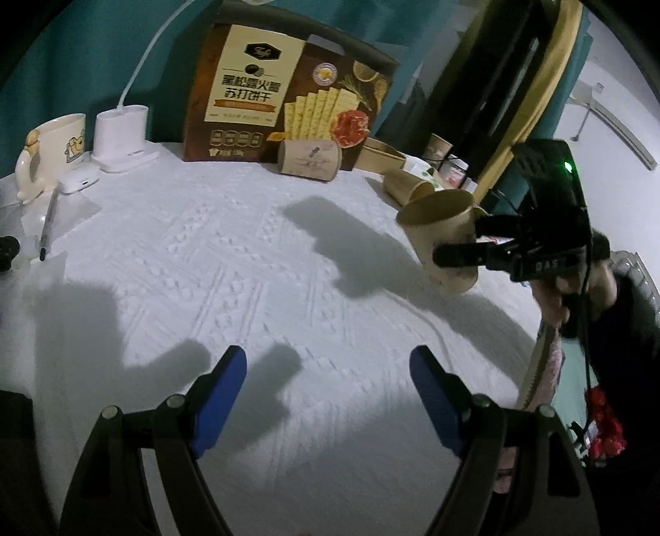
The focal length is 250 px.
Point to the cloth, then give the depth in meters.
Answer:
[248, 268], 0.209 meters

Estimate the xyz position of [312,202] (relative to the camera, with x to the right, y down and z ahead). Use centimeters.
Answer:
(-2.0, -10.6, 32.9)

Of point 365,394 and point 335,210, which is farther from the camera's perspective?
point 335,210

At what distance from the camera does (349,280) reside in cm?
24.7

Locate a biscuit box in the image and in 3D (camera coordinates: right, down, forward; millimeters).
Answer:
(285, 95), at (-61, -274, 296)

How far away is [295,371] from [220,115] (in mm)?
337

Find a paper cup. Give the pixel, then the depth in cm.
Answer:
[309,159], 34.1 cm

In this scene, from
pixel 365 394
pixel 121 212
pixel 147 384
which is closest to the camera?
pixel 147 384

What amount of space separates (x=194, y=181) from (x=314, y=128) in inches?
8.56

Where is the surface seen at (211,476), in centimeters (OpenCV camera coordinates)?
(-6.2, 10.5, 9.6)

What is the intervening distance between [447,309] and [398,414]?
160 millimetres

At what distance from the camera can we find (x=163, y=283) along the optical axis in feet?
0.54

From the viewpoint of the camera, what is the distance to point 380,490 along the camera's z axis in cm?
11.9

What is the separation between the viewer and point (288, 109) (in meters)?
0.32

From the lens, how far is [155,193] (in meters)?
0.23

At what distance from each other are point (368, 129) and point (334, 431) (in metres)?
0.48

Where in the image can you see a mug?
(50, 151)

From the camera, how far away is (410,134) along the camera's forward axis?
1.16m

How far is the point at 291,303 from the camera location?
0.20 meters

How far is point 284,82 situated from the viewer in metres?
0.28

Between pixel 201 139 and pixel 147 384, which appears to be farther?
pixel 201 139

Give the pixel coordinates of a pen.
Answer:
(48,225)
